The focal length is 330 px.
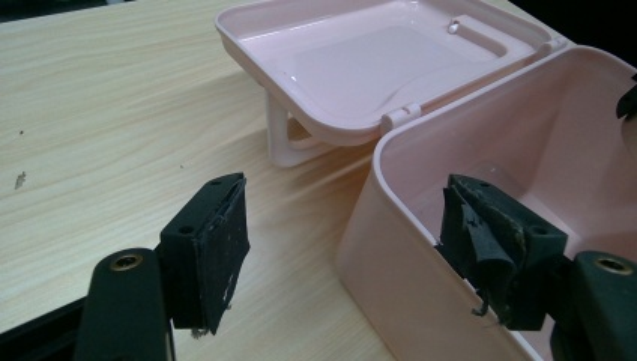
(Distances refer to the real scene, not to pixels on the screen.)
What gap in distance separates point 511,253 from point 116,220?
0.258 meters

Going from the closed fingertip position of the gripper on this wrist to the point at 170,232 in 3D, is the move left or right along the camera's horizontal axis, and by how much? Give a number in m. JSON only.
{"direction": "left", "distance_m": 0.041}

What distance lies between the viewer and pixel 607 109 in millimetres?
235

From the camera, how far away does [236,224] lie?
9.0 centimetres

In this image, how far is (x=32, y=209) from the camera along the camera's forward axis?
0.237 metres

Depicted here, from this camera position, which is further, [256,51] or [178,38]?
[178,38]

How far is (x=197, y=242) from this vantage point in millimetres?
68

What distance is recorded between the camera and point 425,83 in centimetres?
21.2

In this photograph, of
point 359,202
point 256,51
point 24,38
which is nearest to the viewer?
point 359,202

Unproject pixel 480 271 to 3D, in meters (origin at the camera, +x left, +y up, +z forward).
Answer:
(-0.039, -0.022, 0.079)

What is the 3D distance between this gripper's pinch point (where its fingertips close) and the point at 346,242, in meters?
0.097

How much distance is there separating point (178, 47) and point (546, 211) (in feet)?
1.352

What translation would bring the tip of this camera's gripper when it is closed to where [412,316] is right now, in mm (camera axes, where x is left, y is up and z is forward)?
(-38, -62, 53)

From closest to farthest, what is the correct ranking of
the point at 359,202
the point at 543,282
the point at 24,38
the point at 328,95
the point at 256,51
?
1. the point at 543,282
2. the point at 359,202
3. the point at 328,95
4. the point at 256,51
5. the point at 24,38

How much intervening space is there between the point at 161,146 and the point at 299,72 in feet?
0.481

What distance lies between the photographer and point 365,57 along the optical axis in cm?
24.1

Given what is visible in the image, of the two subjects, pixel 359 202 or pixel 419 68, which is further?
pixel 419 68

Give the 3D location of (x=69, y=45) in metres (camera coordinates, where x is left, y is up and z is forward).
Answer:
(0.261, 0.141, 0.339)

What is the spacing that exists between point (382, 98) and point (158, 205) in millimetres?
186

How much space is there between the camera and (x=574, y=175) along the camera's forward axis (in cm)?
27.0

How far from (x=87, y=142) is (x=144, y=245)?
0.115m

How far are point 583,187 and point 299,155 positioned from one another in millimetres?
236

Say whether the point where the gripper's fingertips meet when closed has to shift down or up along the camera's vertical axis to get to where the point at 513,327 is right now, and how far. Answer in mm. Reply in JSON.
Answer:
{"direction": "down", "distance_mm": 27}

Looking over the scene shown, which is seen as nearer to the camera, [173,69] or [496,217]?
[496,217]

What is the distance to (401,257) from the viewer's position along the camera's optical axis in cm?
15.0

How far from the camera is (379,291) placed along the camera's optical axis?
18.8 centimetres

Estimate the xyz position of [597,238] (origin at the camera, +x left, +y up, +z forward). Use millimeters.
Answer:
(-238, -49, 276)
